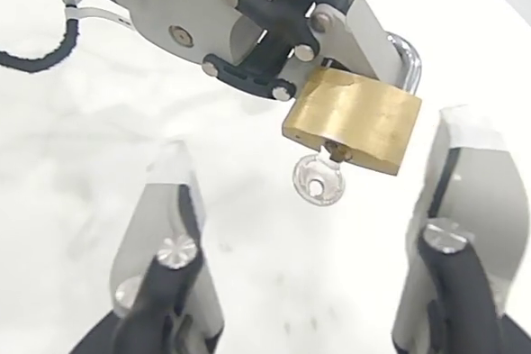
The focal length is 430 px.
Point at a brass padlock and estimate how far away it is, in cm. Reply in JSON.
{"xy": [353, 130], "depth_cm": 16.5}
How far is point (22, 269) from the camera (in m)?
0.263
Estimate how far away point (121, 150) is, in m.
0.315
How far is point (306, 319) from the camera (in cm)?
26.5
